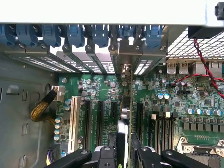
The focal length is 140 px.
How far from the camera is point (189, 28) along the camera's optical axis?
0.308 feet

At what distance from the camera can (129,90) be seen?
0.710 feet

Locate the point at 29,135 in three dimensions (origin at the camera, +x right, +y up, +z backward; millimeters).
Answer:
(-105, -64, -175)

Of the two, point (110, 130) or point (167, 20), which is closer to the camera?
point (167, 20)

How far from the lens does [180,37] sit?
12.2 cm

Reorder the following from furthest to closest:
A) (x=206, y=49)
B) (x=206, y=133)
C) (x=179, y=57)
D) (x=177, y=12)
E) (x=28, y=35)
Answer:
(x=206, y=133), (x=179, y=57), (x=206, y=49), (x=28, y=35), (x=177, y=12)

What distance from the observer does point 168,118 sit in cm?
20.0

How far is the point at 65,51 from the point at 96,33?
0.04m

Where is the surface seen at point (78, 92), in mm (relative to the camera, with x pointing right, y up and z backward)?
(-55, -11, -227)

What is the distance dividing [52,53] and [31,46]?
1.8cm

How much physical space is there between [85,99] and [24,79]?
9.1 cm

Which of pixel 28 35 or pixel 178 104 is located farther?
pixel 178 104

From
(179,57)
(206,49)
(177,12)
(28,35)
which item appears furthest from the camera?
(179,57)

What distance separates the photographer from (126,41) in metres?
0.12

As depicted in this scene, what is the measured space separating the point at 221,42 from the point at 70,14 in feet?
0.45

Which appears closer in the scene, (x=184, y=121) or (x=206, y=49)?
(x=206, y=49)

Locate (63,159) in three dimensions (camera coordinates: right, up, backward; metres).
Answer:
(-0.032, -0.050, -0.092)

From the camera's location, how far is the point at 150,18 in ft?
0.24

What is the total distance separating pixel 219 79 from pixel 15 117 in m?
0.23

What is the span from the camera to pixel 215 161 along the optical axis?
0.20m

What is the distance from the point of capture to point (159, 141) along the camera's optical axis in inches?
8.27

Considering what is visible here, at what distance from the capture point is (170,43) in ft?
0.44

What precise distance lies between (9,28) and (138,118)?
187mm
